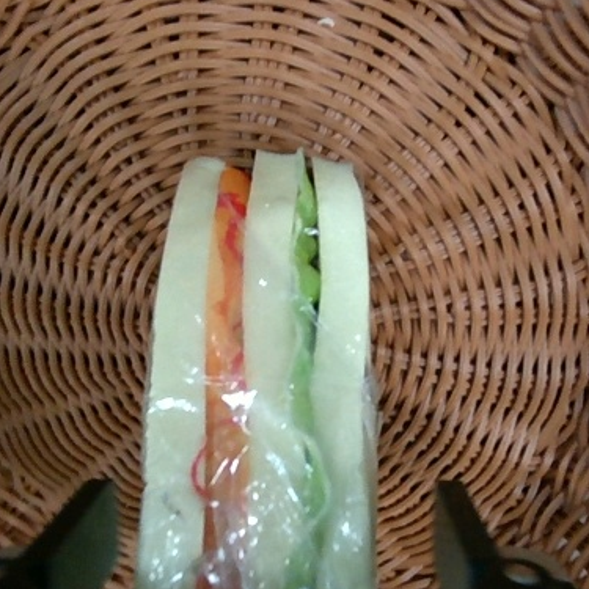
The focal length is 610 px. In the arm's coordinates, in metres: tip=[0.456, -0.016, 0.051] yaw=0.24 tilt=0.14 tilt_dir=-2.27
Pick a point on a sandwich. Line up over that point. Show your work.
Sandwich: at (258, 467)
Going straight down, the gripper lands at: (279, 496)
Offset right in the picture ≈ 0.003 m
Offset up in the picture ≈ 0.029 m
Picture right, in the arm's axes = (cos(yaw), sin(yaw)) = (cos(0.24), sin(0.24)) = (0.971, 0.238)
Picture up, in the arm's axes = (-sin(yaw), cos(yaw)) = (-0.238, 0.971)
Move = offset right × picture right + offset up × picture up = 0.003 × (0.971, 0.238) + 0.029 × (-0.238, 0.971) = (-0.004, 0.029) m
Goal = tip + move = (0.456, -0.016) + (-0.004, 0.029) = (0.452, 0.013) m
Distance to move = √((-0.004)² + 0.029²) = 0.029 m
Lined up to begin with (within 0.02 m)? 0.029 ≥ 0.02, so no
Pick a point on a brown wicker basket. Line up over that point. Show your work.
Brown wicker basket: at (509, 231)
Going straight down, the gripper lands at: (279, 496)
Offset right in the picture ≈ 0.063 m
Offset up in the picture ≈ 0.067 m
Picture right, in the arm's axes = (cos(yaw), sin(yaw)) = (cos(0.24), sin(0.24)) = (0.971, 0.238)
Picture up, in the arm's axes = (-sin(yaw), cos(yaw)) = (-0.238, 0.971)
Move = offset right × picture right + offset up × picture up = 0.063 × (0.971, 0.238) + 0.067 × (-0.238, 0.971) = (0.045, 0.080) m
Goal = tip + move = (0.456, -0.016) + (0.045, 0.080) = (0.501, 0.064) m
Distance to move = √(0.045² + 0.080²) = 0.092 m
Lined up to begin with (within 0.02 m)? 0.092 ≥ 0.02, so no
